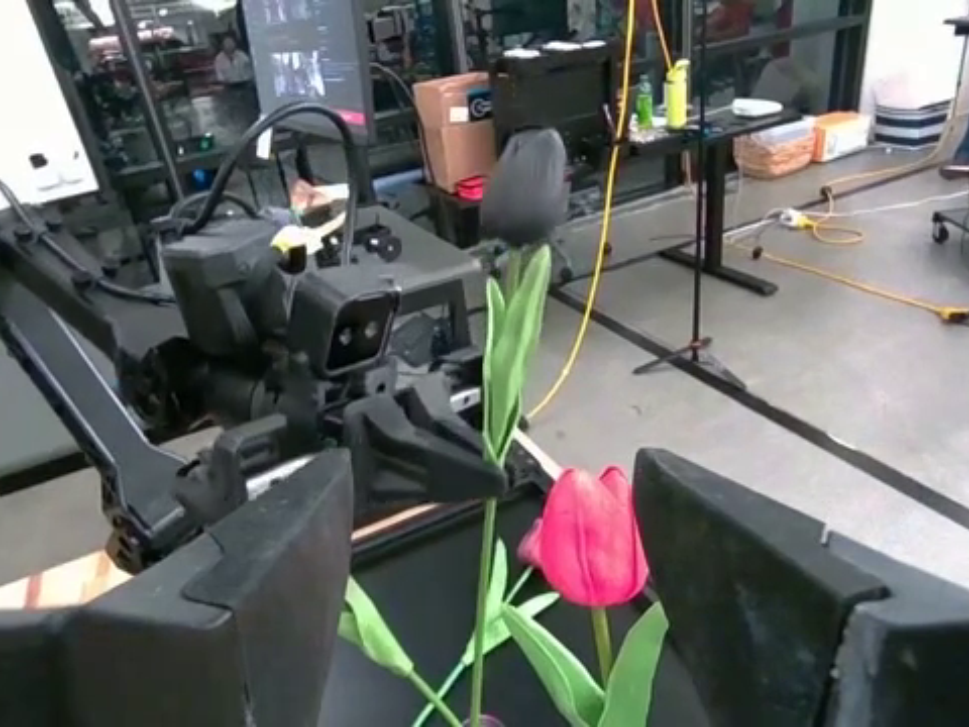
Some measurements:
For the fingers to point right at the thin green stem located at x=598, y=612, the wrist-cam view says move down.
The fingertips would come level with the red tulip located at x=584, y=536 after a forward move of 82 mm.
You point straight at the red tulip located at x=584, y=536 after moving 34 mm right and 71 mm down.
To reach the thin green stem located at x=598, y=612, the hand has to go right.
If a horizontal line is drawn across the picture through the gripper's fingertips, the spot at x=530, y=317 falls above it.
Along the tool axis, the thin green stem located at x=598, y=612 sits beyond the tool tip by 78 mm.
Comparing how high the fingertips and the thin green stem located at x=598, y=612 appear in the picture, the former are higher.
